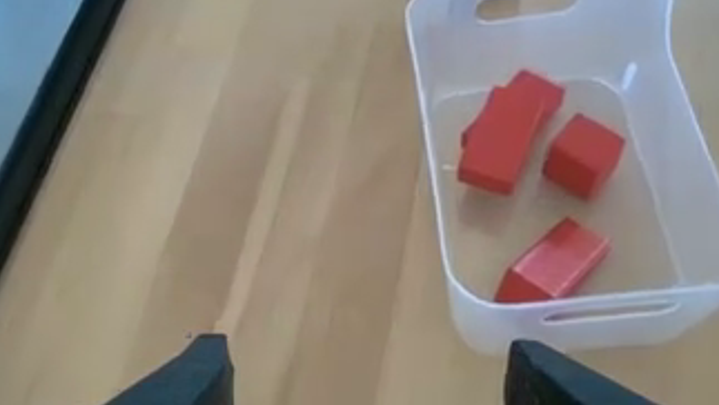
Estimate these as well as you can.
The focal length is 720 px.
Looking through the camera, pixel 130,377 is about 38.5 centimetres away.
Measured point to point, pixel 90,147 and pixel 339,223 are 18.4 centimetres apart.
Relative to the camera, pixel 339,223 sits at a depth of 42.9 centimetres.
Pixel 16,116 and pixel 379,105 are 144.4 centimetres apart.
Pixel 357,74 lies at roughly 49.2 centimetres from the camera.
The camera is separated from pixel 395,181 by 44.2 centimetres.
The distance from the camera to pixel 16,116 minus the distance to pixel 379,105 comes out to 117.9 centimetres.
